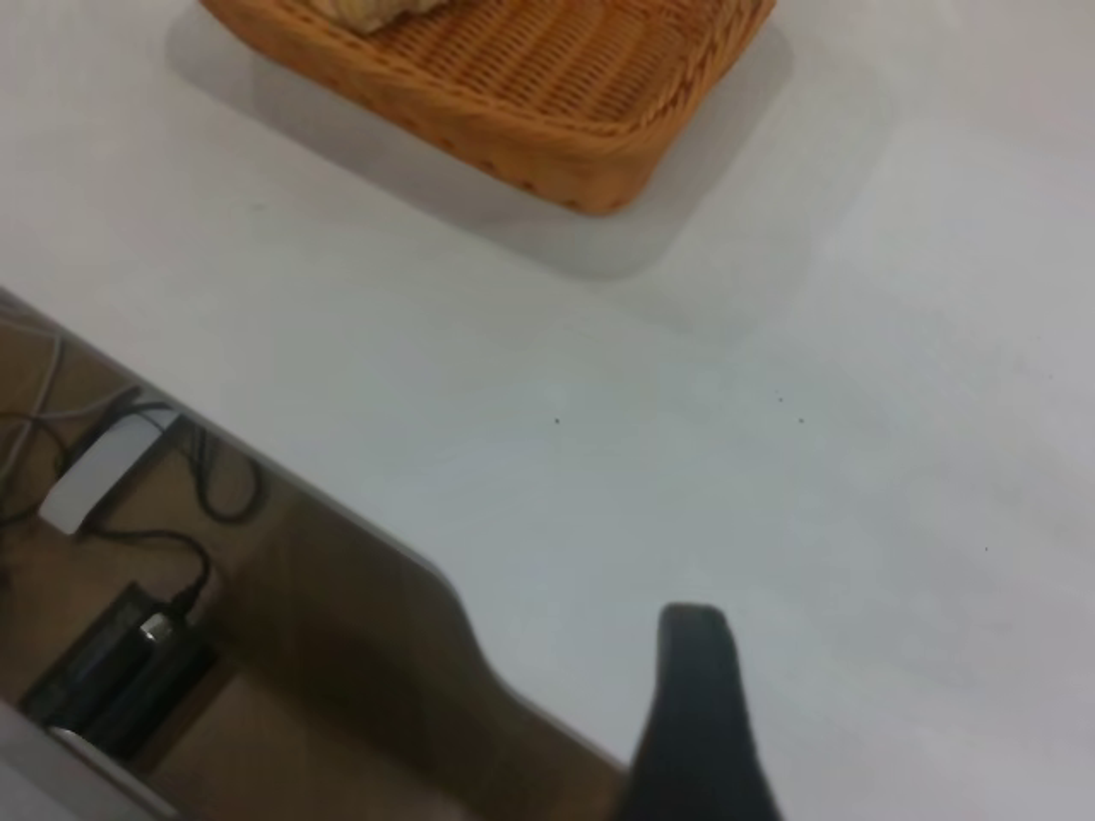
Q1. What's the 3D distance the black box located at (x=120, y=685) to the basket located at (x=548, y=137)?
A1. 97.4 cm.

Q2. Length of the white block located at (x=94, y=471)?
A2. 18.1 cm.

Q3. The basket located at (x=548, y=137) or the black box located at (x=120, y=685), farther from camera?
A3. The black box.

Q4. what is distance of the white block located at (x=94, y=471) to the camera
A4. 132.0 cm.

